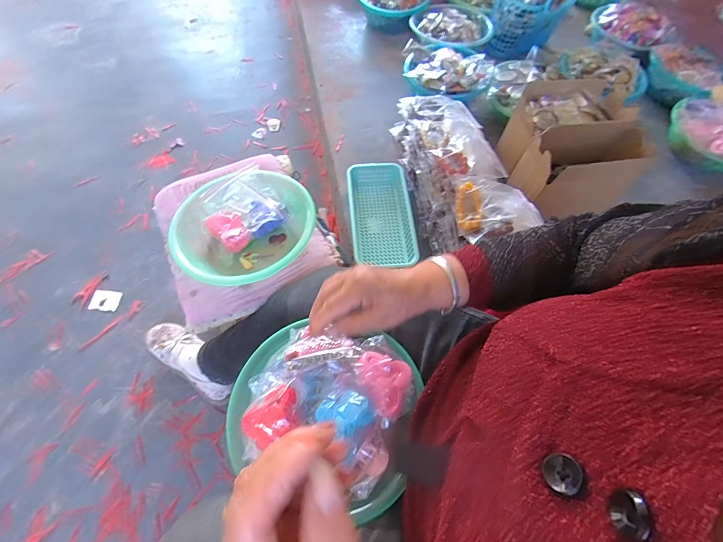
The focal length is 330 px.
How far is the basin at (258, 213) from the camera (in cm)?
59.6
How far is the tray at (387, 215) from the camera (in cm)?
73.8
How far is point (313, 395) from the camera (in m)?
0.391
